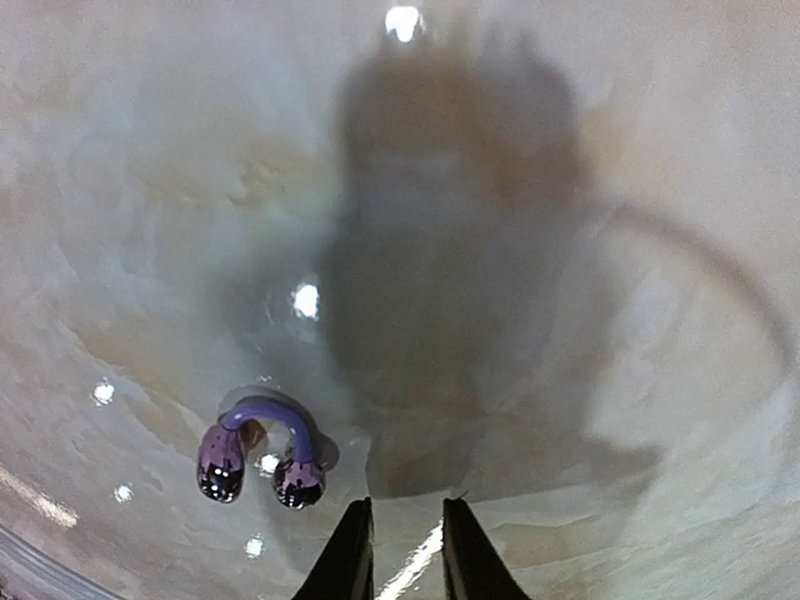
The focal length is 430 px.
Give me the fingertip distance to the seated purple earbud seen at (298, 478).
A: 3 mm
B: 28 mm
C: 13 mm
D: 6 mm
B
